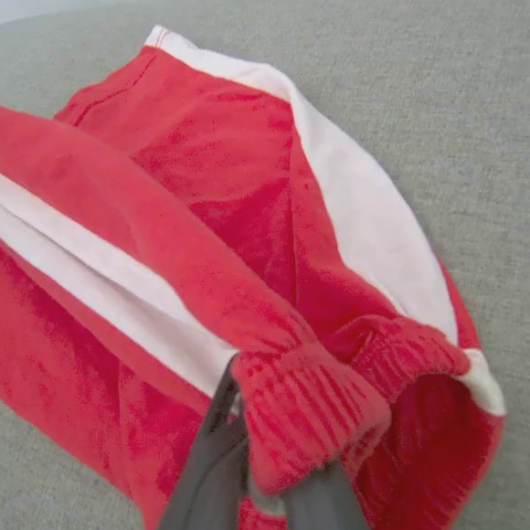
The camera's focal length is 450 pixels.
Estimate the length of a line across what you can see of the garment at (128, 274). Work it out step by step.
Actual size ≈ 19.4 cm
Endpoints: (11, 407), (295, 87)
Apparent size = √((295 - 11)² + (407 - 87)²) = 428 px
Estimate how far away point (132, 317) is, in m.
0.119
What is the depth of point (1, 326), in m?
0.204
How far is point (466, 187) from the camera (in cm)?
17.9
